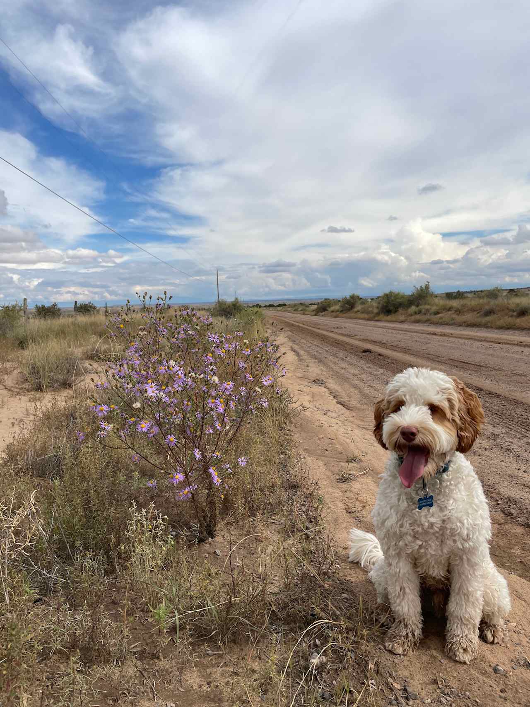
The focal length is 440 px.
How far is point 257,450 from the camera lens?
16.0 ft

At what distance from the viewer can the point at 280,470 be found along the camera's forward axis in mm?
4902

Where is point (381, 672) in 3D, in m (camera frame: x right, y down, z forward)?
(0.63, 1.71, 2.33)

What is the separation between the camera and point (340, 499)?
4492 mm

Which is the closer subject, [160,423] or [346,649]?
[346,649]

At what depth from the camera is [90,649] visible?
7.48ft

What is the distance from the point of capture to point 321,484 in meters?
4.77

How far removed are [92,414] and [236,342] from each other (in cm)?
266

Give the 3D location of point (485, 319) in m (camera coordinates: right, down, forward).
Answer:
(10.32, -1.61, 20.36)

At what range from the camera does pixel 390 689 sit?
7.37 ft

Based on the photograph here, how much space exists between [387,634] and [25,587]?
80.5 inches

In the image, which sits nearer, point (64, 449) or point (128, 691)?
point (128, 691)

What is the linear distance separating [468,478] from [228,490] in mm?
2157

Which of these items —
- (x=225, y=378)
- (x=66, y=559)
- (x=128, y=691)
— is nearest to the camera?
(x=128, y=691)

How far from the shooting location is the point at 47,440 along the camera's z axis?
5293 millimetres

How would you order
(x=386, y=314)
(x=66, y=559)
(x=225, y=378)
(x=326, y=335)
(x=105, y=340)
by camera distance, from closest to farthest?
(x=66, y=559) → (x=225, y=378) → (x=105, y=340) → (x=326, y=335) → (x=386, y=314)

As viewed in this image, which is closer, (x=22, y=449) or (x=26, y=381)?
(x=22, y=449)

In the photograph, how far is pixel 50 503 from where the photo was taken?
11.8ft

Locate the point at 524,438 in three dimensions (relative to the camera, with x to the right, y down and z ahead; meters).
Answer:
(3.50, 1.15, 5.88)

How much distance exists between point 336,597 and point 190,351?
2.84m

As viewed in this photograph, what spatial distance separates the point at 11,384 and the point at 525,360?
12.0 metres

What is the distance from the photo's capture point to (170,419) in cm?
342

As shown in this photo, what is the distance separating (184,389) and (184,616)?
1.59 m
